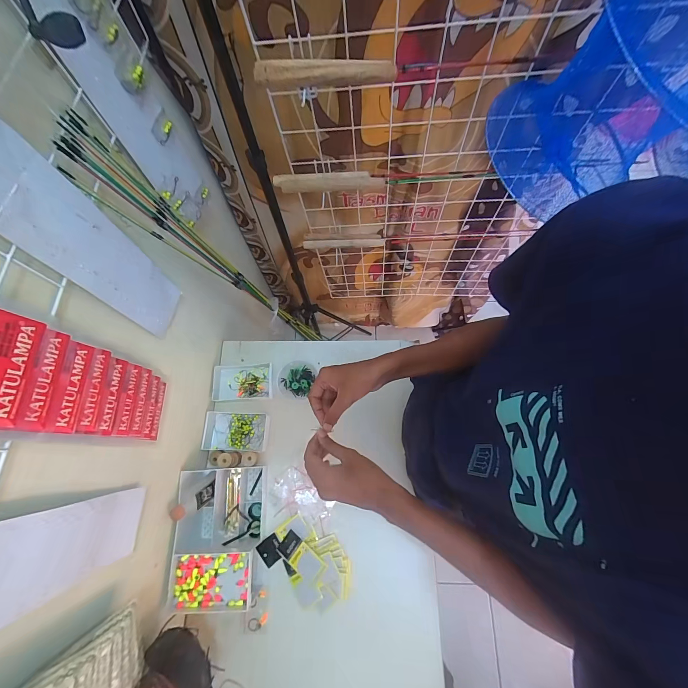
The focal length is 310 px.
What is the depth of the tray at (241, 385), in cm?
73.5
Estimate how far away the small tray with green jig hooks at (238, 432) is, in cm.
70.8
